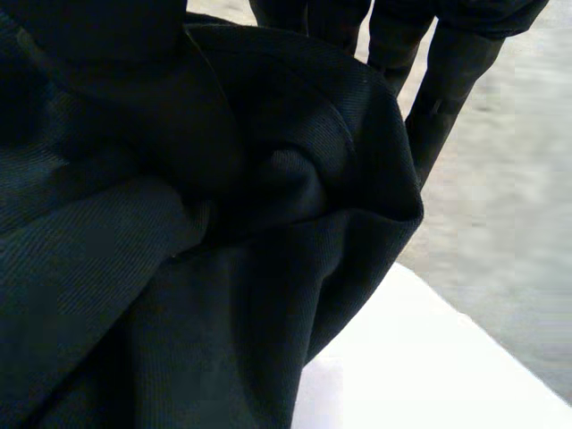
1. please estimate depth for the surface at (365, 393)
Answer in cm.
19.5 centimetres
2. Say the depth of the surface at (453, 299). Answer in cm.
55.3 centimetres
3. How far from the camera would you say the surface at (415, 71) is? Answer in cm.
48.0 centimetres
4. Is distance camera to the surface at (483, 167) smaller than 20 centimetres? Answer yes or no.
no
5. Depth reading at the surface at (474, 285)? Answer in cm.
55.1 centimetres
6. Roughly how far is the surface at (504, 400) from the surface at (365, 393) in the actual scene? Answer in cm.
9.6 centimetres
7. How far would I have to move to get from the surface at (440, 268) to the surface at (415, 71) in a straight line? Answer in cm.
29.3 centimetres
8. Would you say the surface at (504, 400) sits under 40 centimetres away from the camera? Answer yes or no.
yes
